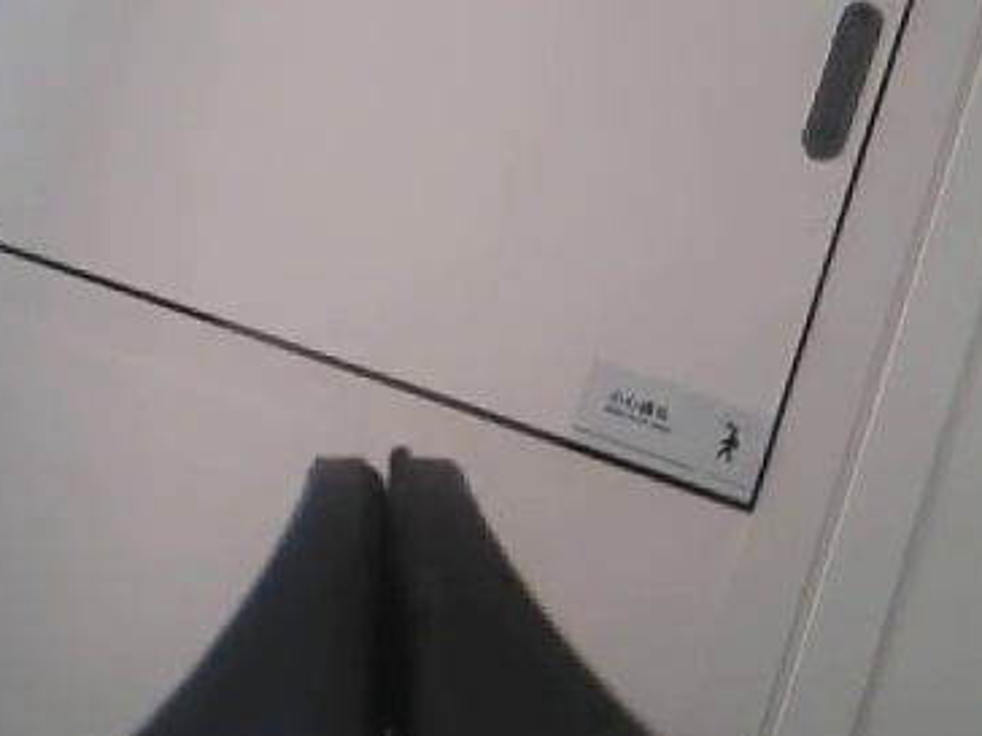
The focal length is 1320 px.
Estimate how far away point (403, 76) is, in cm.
102.0
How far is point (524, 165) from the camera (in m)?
1.006
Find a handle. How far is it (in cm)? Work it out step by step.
Position in the image: (859, 28)
Edge pixels: (817, 161), (866, 4)
Apparent size = √((866 − 817)² + (161 − 4)²) = 164 px
True size ≈ 12.4 cm
Distance from the camera = focal length × true size ÷ apparent size = 1320 × 12.4 ÷ 164 = 99.8 cm
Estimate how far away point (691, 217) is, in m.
0.991
